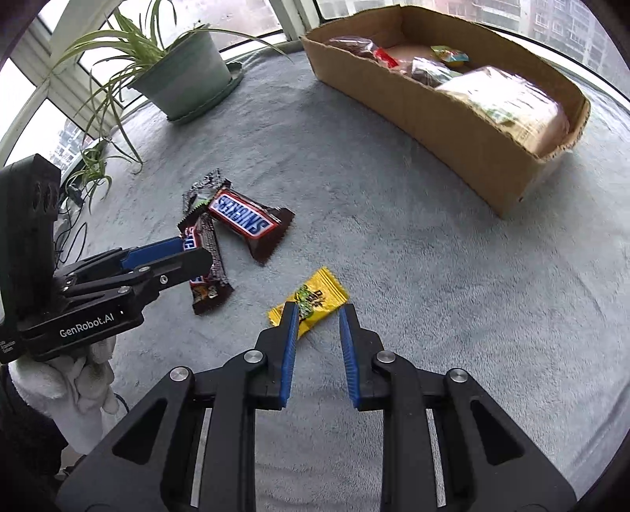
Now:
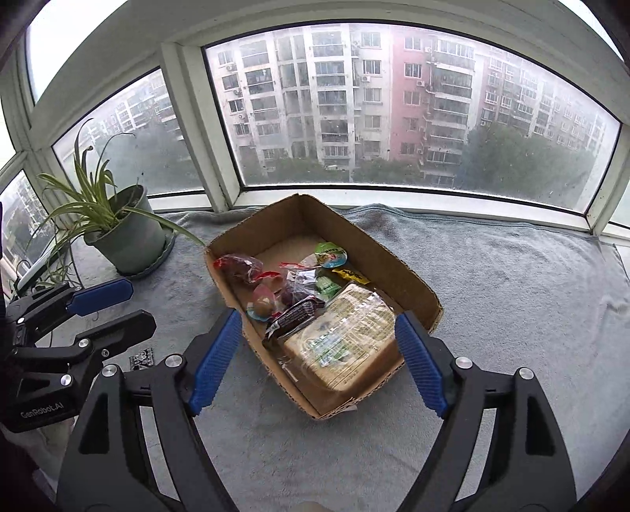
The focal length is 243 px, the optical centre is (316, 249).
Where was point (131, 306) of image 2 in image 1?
[188, 143]
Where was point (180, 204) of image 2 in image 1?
[246, 50]
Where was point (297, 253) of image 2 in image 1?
[407, 54]
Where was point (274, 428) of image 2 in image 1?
[437, 233]
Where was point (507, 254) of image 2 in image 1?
[602, 111]
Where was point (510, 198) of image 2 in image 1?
out of view
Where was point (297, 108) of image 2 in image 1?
out of view
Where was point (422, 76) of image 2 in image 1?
out of view
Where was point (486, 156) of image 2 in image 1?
out of view
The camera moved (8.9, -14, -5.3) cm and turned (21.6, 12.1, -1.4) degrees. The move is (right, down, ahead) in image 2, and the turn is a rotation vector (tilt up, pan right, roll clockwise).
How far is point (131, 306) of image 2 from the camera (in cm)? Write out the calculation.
In image 1: (188, 143)
Lens distortion: too large to triangulate
Estimated depth ≈ 31.3 cm
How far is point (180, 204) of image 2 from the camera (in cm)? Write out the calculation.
In image 1: (246, 50)
Lens distortion: too large to triangulate
Estimated depth ≈ 45.7 cm
